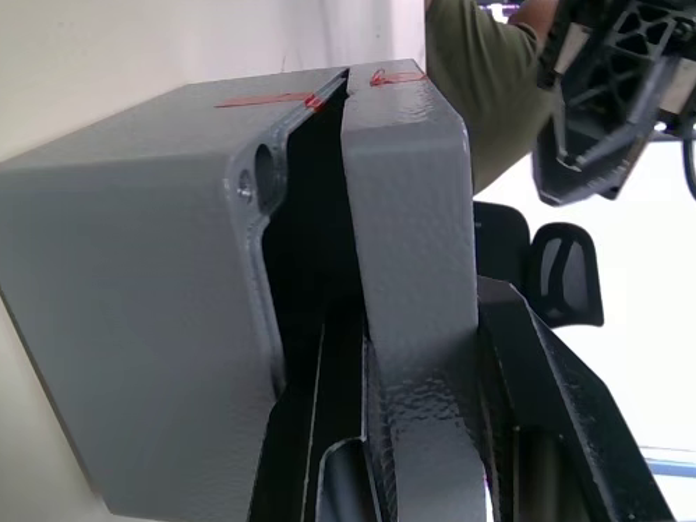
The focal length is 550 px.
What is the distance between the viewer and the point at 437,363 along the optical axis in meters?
0.08

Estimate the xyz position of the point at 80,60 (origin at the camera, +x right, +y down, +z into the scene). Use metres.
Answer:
(-0.048, -0.036, 0.099)

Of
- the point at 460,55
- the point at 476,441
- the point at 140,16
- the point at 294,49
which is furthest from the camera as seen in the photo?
the point at 460,55

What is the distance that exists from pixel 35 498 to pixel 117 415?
0.02 metres

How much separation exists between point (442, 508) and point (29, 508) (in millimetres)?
70

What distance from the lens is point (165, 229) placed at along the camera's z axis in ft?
0.23

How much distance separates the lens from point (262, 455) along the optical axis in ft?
0.21

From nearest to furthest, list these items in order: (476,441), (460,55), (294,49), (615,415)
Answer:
(615,415)
(476,441)
(294,49)
(460,55)

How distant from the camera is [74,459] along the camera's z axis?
0.10m

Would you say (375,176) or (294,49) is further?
(294,49)

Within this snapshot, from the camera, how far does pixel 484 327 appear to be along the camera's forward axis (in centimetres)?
7.6

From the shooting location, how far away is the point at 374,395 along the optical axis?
75 millimetres

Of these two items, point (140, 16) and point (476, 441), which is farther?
point (140, 16)

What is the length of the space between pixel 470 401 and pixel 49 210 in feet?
0.21

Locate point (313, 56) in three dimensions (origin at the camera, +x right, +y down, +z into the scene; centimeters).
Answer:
(-1.7, -10.0, 26.7)

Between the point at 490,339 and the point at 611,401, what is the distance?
0.66 inches

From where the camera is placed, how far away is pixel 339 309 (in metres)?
0.09

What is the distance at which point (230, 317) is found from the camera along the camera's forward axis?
0.07 m

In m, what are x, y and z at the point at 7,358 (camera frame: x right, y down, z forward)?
(-0.053, 0.015, 0.085)

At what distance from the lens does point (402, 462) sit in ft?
0.28

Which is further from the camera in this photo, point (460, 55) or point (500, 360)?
point (460, 55)

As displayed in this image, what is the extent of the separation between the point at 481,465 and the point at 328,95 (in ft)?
0.25

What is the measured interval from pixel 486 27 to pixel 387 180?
0.96m
